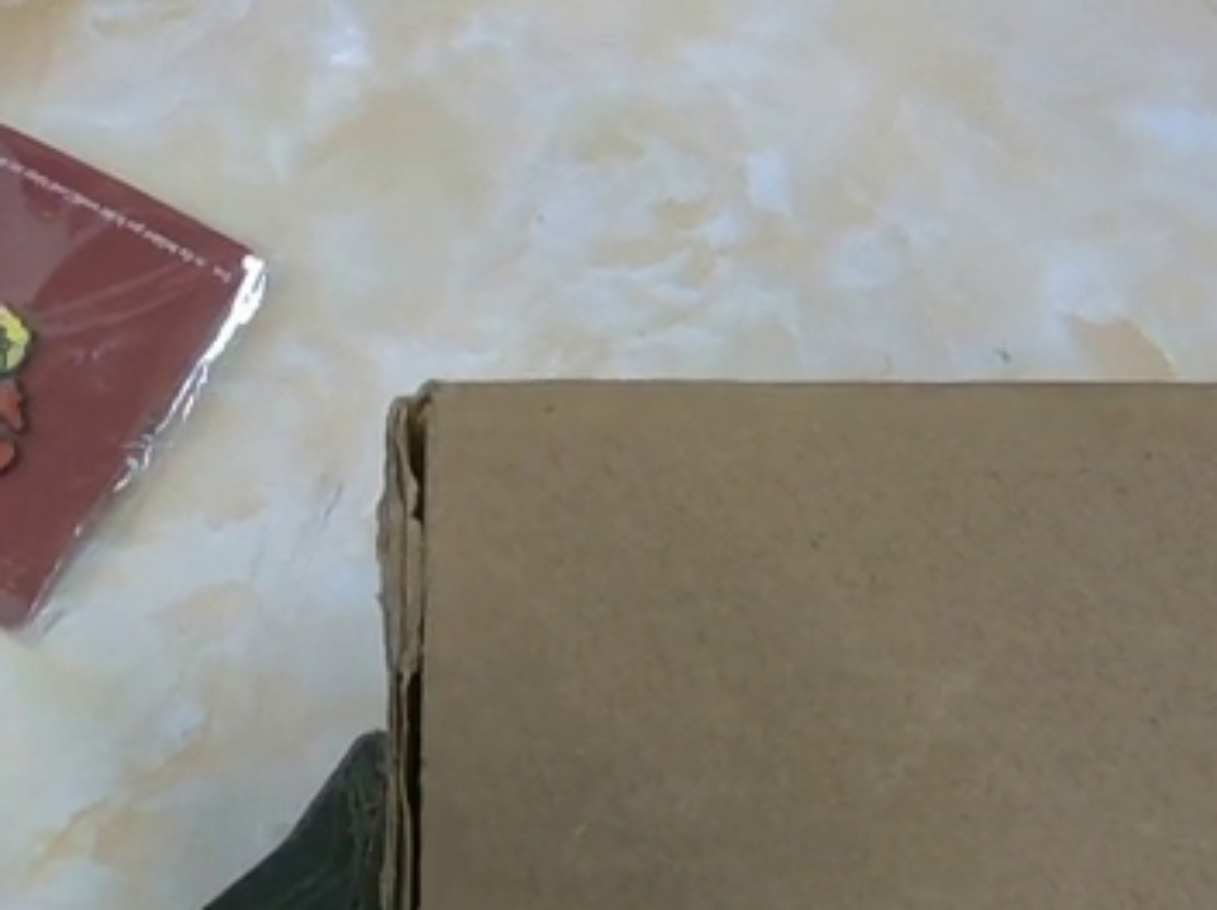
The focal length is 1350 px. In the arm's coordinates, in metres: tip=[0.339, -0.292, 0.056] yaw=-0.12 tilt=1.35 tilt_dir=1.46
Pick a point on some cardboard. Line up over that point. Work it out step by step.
Cardboard: at (1084, 701)
Where the gripper would land: (433, 764)
Error right in the picture: about 0.046 m
Error up in the picture: about -0.017 m (measured parallel to the ground, though from here the point appears above the landing spot)
Picture right, in the arm's axes = (cos(yaw), sin(yaw)) = (cos(-0.12), sin(-0.12)) = (0.993, -0.120)
Picture up, in the arm's axes = (-sin(yaw), cos(yaw)) = (0.120, 0.993)
Move = error right * picture right + error up * picture up = 0.046 * (0.993, -0.120) + (-0.017) * (0.120, 0.993) = (0.044, -0.022) m
New position = tip + move = (0.339, -0.292) + (0.044, -0.022) = (0.383, -0.314) m
Length of the move = sqrt(0.044^2 + (-0.022)^2) = 0.049 m
Already lined up (within 0.02 m)? 0.049 >= 0.02, so no
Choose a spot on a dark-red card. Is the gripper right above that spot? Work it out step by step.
Dark-red card: at (36, 315)
Where the gripper would land: (433, 764)
Error right in the picture: about -0.063 m
Error up in the picture: about 0.082 m
Picture right, in the arm's axes = (cos(yaw), sin(yaw)) = (cos(-0.12), sin(-0.12)) = (0.993, -0.120)
Picture up, in the arm's axes = (-sin(yaw), cos(yaw)) = (0.120, 0.993)
Move = error right * picture right + error up * picture up = -0.063 * (0.993, -0.120) + 0.082 * (0.120, 0.993) = (-0.053, 0.089) m
New position = tip + move = (0.339, -0.292) + (-0.053, 0.089) = (0.286, -0.203) m
Length of the move = sqrt((-0.053)^2 + 0.089^2) = 0.104 m
Lined up (within 0.02 m)? 0.104 >= 0.02, so no
